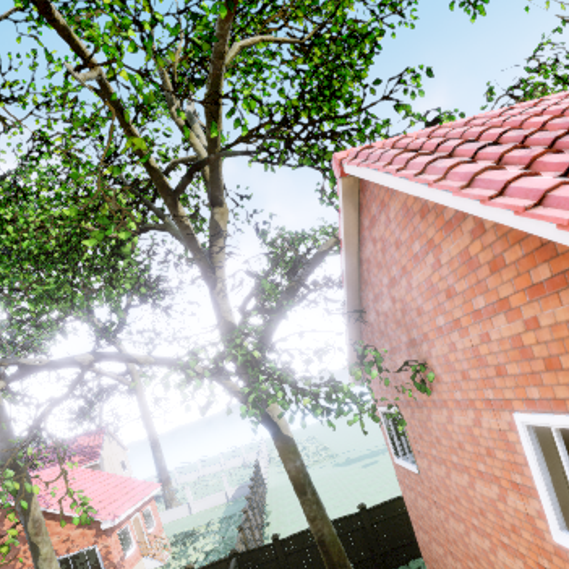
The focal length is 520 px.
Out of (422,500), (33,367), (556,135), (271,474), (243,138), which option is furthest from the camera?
(271,474)

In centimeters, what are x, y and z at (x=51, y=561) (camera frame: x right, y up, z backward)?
(-874, -1045, -1871)

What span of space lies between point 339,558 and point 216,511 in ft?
93.2

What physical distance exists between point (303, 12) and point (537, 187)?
11503mm

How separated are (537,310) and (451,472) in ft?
14.4

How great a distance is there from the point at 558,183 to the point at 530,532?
403 cm

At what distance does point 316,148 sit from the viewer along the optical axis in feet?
36.2

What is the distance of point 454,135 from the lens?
7.01 m

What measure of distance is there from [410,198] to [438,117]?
17.7 ft

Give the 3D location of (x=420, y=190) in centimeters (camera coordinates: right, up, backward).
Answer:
(140, 91, -539)

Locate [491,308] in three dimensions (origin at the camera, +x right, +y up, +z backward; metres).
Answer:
(2.09, -0.26, -5.07)

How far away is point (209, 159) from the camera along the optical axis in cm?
1203

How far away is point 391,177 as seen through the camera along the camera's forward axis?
6.15m

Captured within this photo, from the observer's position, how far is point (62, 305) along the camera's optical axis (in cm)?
1566

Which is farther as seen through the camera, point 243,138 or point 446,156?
point 243,138

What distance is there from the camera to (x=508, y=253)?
455 cm

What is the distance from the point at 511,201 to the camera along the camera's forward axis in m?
3.83

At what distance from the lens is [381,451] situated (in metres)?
41.0

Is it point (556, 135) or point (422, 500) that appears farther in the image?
point (422, 500)

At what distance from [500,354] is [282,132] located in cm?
776

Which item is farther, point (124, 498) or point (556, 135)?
point (124, 498)

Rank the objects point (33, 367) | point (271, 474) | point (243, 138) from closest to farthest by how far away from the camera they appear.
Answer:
point (33, 367)
point (243, 138)
point (271, 474)

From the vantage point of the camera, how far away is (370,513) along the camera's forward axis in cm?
1617
